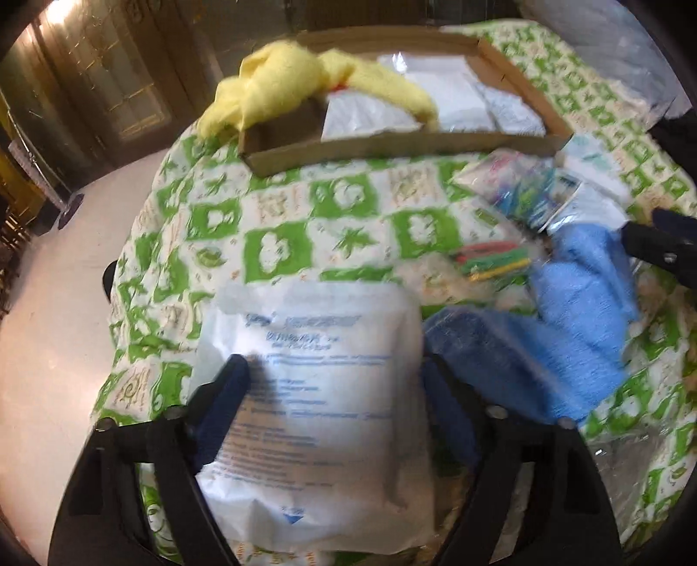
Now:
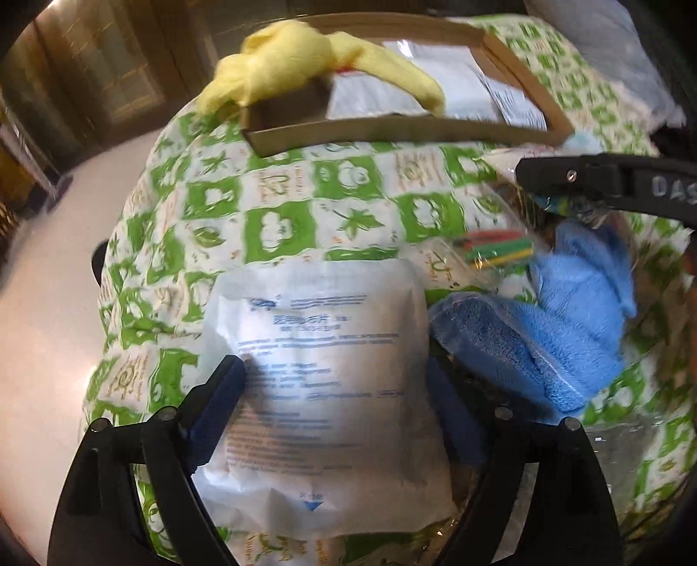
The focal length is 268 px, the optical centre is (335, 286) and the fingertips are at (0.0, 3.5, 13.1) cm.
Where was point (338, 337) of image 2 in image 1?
[329, 357]
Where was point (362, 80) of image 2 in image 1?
[355, 98]
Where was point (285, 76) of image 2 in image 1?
[278, 99]
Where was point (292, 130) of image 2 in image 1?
[289, 151]
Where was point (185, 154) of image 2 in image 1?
[189, 177]
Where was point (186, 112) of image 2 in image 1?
[188, 134]
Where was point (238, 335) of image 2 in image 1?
[232, 348]
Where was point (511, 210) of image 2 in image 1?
[508, 220]
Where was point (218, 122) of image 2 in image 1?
[220, 144]
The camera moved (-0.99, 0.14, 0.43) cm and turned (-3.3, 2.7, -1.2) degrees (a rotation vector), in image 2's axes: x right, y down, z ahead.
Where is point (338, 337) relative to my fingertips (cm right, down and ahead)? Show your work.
Match in image 1: (329, 357)
Lens distortion: small
Corrected for the turn = (329, 357) rotated by (3.3, -2.7, 1.2) degrees = (315, 341)
Disparity in x = 315 - 338 = -23 px
Pixels from centre = 315 - 335 = -20 px
Depth = (focal length * move right - pixels from centre * move ahead) / disparity = (268 * (-0.99) - (-20) * 0.43) / (-23) = (-265.32 - (-8.6)) / (-23) = -256.72 / (-23) = 11.2 cm
Right of the camera = (x - centre x) * depth / focal length = (338 - 335) * 11.2 / 268 = 0.1 cm
Down from the camera = (y - centre y) * depth / focal length = (337 - 286) * 11.2 / 268 = 2.1 cm
From the fingertips = (right, down, depth) - fingertips = (0.1, 2.1, 11.2) - (0.0, 3.5, 13.1) = (0.1, -1.4, -1.9) cm
Between the fingers? maybe
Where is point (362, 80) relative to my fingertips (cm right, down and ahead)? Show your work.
Match in image 1: (355, 98)
Lens distortion: too large to triangulate
Depth ~ 16.6 cm
Right of the camera ~ 2.2 cm
Down from the camera ~ -16.4 cm
From the fingertips = (right, down, depth) - fingertips = (2.2, -16.4, 16.6) - (0.0, 3.5, 13.1) = (2.2, -19.9, 3.5) cm
Between the fingers? no
